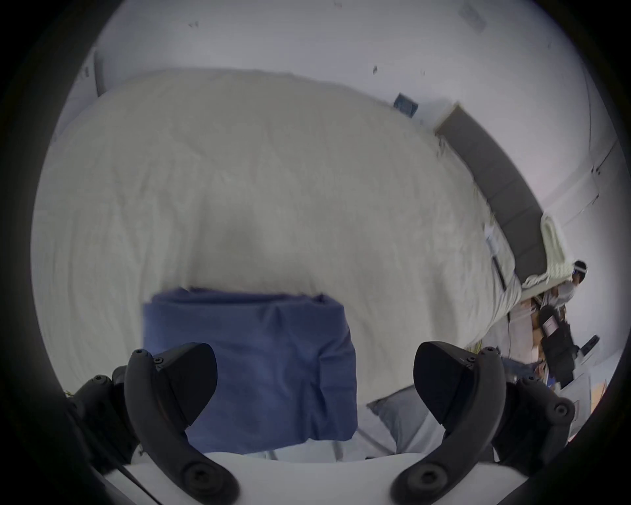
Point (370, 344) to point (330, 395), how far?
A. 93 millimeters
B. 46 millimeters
A.
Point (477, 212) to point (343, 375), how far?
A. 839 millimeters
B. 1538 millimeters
A.
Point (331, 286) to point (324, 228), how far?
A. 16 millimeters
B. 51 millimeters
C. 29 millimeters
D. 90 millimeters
D.
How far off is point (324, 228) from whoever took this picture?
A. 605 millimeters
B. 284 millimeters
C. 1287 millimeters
B.
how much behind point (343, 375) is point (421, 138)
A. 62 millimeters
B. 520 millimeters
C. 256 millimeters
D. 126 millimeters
B.
